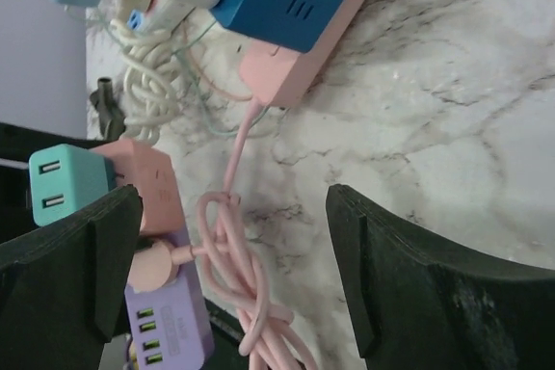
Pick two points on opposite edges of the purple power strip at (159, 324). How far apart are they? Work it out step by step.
Physical size ≈ 5.5 cm
Edge pixels: (131, 331), (207, 313)
Apparent size = √((207 − 131)² + (331 − 313)²) = 78 px
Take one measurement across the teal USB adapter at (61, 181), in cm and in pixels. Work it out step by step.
Physical size ≈ 4.5 cm
Edge pixels: (31, 191), (112, 167)
Apparent size = √((112 − 31)² + (191 − 167)²) = 84 px
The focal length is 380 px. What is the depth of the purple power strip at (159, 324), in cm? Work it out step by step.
Depth = focal length × physical size ÷ apparent size = 380 × 5.5 ÷ 78 = 26.8 cm
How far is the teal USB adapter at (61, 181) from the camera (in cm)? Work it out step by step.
Depth = focal length × physical size ÷ apparent size = 380 × 4.5 ÷ 84 = 20.4 cm
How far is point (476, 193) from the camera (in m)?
0.184
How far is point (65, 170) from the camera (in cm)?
19.4
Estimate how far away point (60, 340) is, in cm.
8.5
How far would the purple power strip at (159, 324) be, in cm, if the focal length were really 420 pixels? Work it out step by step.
Depth = focal length × physical size ÷ apparent size = 420 × 5.5 ÷ 78 = 29.6 cm
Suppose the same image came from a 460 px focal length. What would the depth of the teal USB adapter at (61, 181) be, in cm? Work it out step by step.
Depth = focal length × physical size ÷ apparent size = 460 × 4.5 ÷ 84 = 24.6 cm
